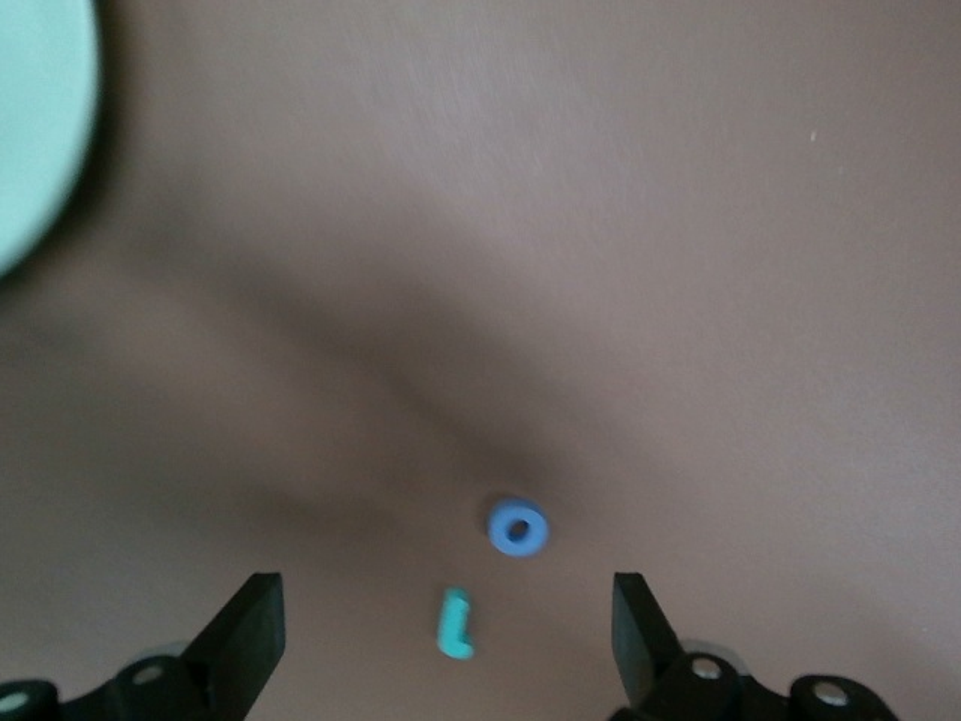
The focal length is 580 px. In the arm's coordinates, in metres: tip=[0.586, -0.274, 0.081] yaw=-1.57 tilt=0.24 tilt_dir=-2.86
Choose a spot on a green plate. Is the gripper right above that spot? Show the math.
Green plate: pixel (48, 36)
Spot straight below the gripper: (446, 448)
Gap right in the picture ~ -0.122 m
Gap up in the picture ~ 0.156 m
Picture right, in the arm's axes = (cos(yaw), sin(yaw)) = (cos(-1.57), sin(-1.57)) = (0.001, -1.000)
Picture up, in the arm's axes = (-sin(yaw), cos(yaw)) = (1.000, 0.001)
Move = gap right * picture right + gap up * picture up = -0.122 * (0.001, -1.000) + 0.156 * (1.000, 0.001) = (0.156, 0.122) m
Target = tip + move = (0.586, -0.274) + (0.156, 0.122) = (0.742, -0.152) m
Length of the move = sqrt(0.156**2 + 0.122**2) = 0.198 m
Lined up (within 0.02 m)? 0.198 >= 0.02, so no
